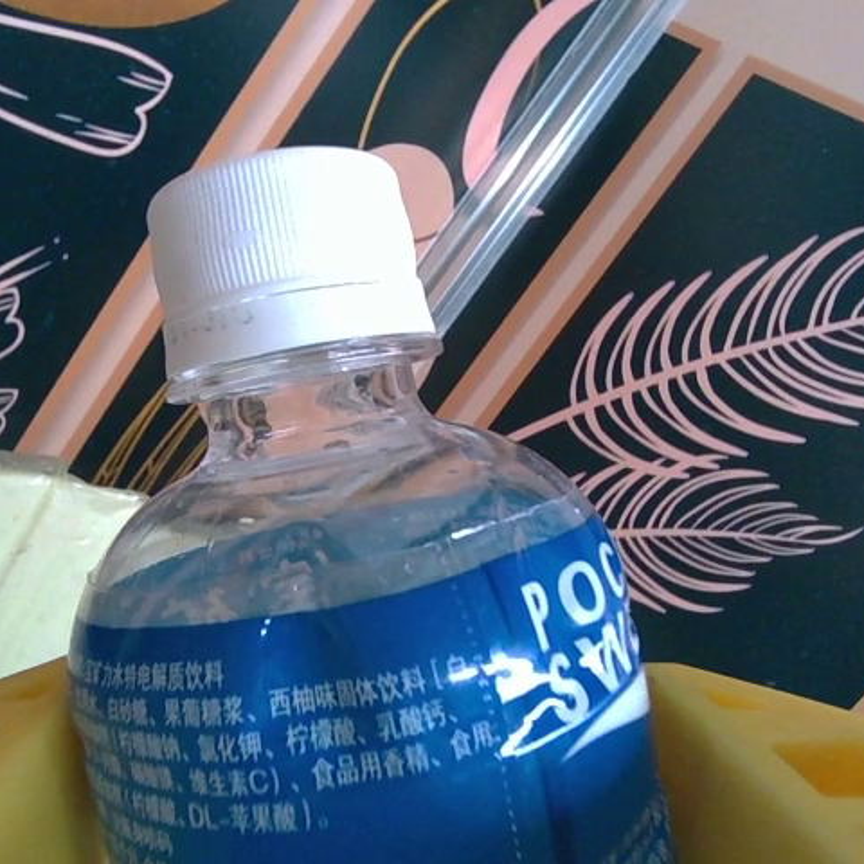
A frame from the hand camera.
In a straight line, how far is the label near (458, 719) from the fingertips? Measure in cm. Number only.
4.1
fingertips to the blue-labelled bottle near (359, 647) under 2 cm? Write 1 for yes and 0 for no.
0
